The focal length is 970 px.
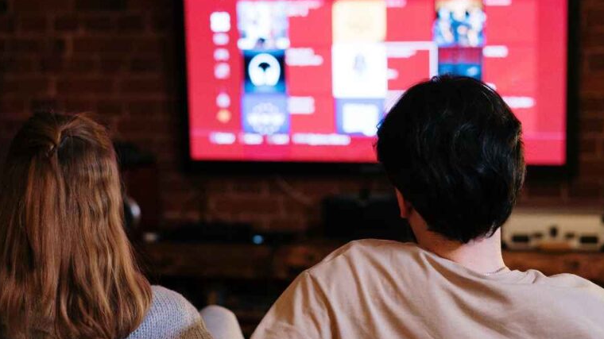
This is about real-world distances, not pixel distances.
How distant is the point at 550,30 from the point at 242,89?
4.19ft

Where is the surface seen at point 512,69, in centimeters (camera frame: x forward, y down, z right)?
(387, -40, 83)

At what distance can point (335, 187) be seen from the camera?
4.22m

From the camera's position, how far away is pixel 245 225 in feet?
13.6

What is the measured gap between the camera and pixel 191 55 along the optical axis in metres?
4.16

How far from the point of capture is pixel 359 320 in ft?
4.23

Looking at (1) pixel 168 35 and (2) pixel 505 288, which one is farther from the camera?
(1) pixel 168 35

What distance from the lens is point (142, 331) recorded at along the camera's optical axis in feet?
5.15

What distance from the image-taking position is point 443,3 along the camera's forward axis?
12.8 feet

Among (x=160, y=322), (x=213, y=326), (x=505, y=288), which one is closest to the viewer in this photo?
(x=505, y=288)

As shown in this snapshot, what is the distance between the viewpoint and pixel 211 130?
4.20 meters

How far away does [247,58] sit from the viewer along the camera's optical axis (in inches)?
161

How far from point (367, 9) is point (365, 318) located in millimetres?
2824

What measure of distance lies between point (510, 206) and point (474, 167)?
0.10 meters

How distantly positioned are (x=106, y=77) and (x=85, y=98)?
14cm

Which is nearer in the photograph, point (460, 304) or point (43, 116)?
point (460, 304)

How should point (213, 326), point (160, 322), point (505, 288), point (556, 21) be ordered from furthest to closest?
point (556, 21)
point (213, 326)
point (160, 322)
point (505, 288)

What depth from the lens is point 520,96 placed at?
12.7 feet

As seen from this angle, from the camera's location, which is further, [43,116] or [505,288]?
[43,116]

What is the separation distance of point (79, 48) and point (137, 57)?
28 centimetres

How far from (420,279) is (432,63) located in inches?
107

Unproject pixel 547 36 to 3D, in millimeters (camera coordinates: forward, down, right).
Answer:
(3828, -523, 964)

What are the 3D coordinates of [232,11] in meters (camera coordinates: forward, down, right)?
(4.09, -0.67, -0.29)
